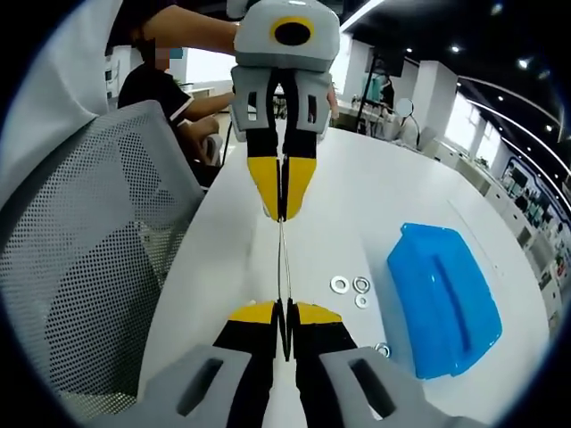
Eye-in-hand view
Question: Check: the washers at (361, 302) nearer than 90 millimeters to camera? Answer yes or no.
Answer: No.

Question: Distance from camera to pixel (260, 251) minus distance to pixel (307, 123): what is it in millimetres? Answer in a sentence.
Answer: Depth-wise, pixel (260, 251) exceeds pixel (307, 123) by 67 millimeters.

Question: Check: pixel (305, 256) nearer than 110 millimeters to camera? Answer yes or no.
Answer: No.

Question: depth check: pixel (420, 206) vs pixel (373, 212), which is farther
Answer in a sentence.
Answer: In this photo, of pixel (420, 206) and pixel (373, 212), the more distant one is pixel (420, 206).

Question: How do pixel (416, 306) and pixel (195, 339) compare, which is closer to the camera? Answer in a sentence.
Answer: Of pixel (416, 306) and pixel (195, 339), the camera is closer to pixel (195, 339).

